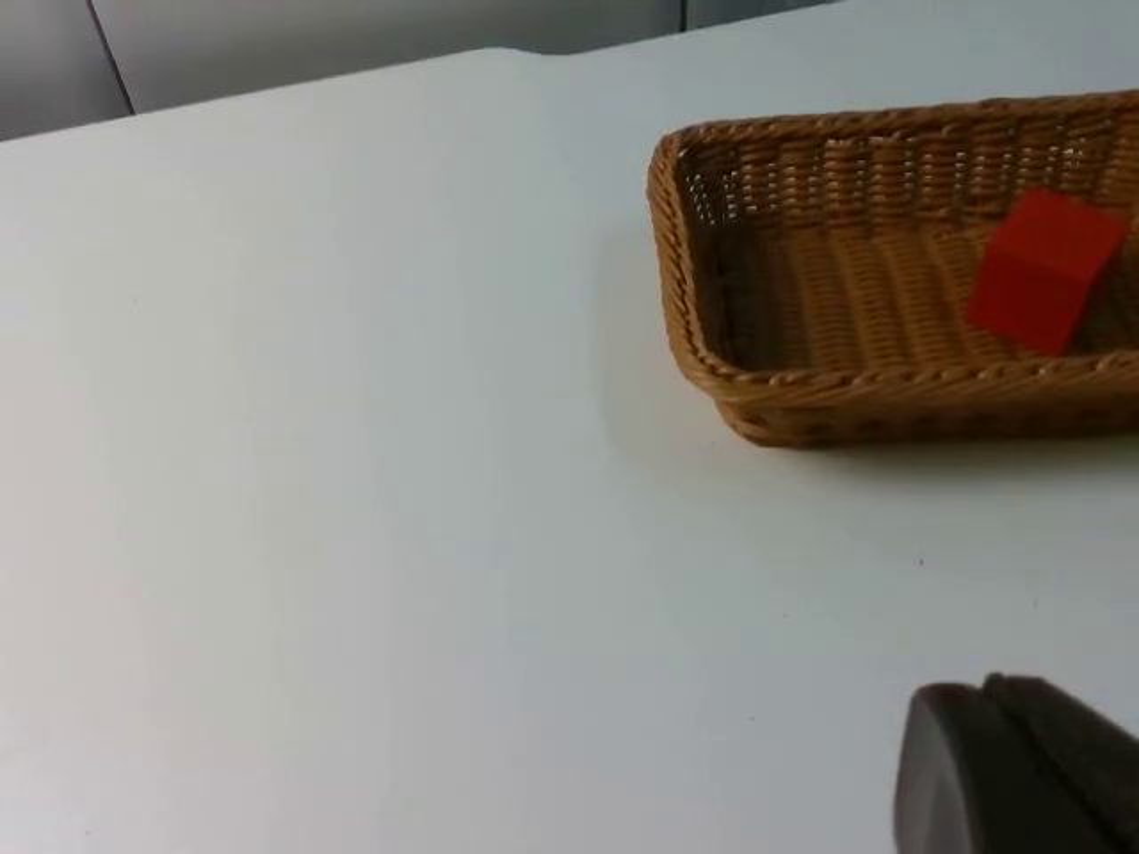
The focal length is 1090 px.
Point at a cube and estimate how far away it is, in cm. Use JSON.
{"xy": [1045, 271], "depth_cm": 51.2}
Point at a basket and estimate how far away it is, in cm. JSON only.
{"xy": [712, 356], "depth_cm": 47.5}
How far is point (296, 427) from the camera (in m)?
0.545
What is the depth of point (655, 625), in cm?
45.9
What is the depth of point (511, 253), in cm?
62.8
